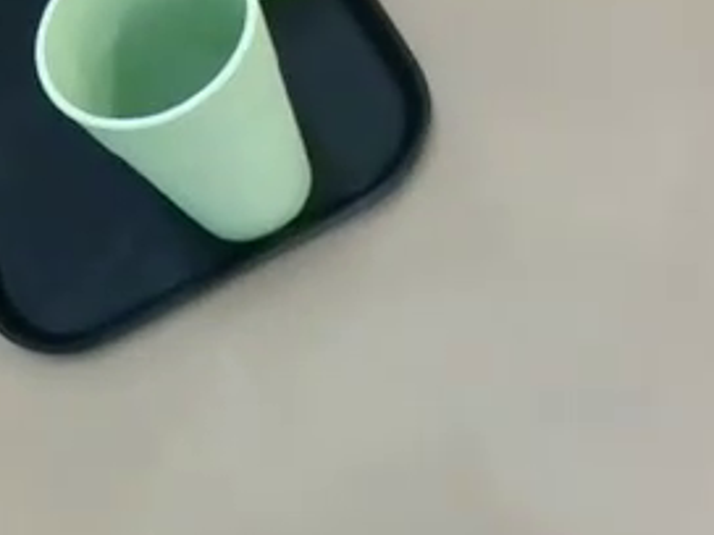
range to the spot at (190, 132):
0.341 meters.
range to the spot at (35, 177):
0.509 meters.
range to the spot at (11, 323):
0.475 meters.
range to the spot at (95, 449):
0.460 meters.
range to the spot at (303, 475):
0.443 meters.
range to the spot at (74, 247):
0.492 meters.
